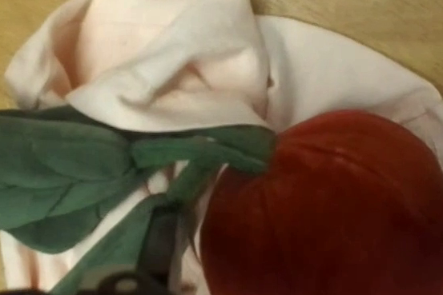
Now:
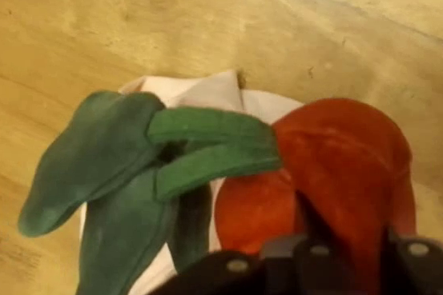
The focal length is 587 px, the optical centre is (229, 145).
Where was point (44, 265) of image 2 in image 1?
out of view
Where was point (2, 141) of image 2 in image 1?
out of view
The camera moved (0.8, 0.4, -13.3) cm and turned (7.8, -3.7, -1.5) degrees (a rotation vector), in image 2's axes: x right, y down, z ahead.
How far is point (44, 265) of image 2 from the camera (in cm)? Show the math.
In image 1: out of view, so can't triangulate
Estimated depth ≈ 41.9 cm
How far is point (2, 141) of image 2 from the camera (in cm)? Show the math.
In image 1: out of view, so can't triangulate
Estimated depth ≈ 41.4 cm
